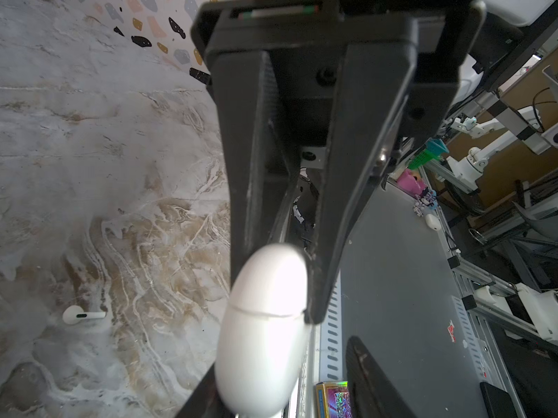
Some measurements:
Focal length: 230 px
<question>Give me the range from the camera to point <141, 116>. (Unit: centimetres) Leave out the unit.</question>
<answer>44.0</answer>
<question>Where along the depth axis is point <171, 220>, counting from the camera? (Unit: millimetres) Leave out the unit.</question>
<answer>350</answer>
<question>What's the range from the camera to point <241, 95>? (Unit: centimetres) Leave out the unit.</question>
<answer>8.3</answer>
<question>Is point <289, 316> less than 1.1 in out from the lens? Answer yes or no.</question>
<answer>no</answer>
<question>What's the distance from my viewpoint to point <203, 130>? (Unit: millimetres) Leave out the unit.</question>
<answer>493</answer>
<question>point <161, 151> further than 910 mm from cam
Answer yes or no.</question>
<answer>no</answer>
